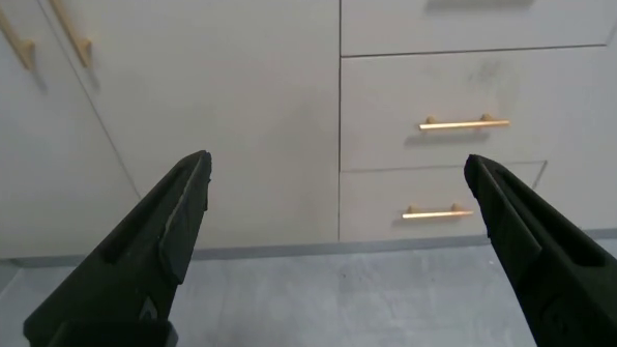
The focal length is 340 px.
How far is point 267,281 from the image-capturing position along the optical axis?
31.13 inches

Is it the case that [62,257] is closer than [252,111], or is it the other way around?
[252,111]

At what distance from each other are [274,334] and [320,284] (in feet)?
0.469

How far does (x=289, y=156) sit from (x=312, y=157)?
39 mm

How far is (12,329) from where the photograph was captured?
0.754 m

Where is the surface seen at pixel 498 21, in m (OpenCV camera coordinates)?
(0.256, -0.205, 0.448)

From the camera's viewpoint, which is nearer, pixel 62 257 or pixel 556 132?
pixel 556 132

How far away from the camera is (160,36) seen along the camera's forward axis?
45.9 cm

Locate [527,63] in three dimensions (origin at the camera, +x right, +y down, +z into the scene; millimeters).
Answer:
(321, -161, 488)

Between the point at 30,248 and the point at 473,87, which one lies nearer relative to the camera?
the point at 473,87

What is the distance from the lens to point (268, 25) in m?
0.449

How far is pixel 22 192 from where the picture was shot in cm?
66.8

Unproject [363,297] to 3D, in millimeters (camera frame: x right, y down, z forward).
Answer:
(123, 275, 752)

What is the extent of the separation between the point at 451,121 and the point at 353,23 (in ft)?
0.761

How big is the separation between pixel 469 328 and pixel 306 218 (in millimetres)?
411

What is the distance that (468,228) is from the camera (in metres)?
0.729

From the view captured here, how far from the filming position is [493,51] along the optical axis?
1.561ft

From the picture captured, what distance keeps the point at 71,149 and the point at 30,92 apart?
0.357 feet

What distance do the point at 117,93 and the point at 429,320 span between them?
0.722 m

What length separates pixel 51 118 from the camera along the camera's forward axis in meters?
0.546

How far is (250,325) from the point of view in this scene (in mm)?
731
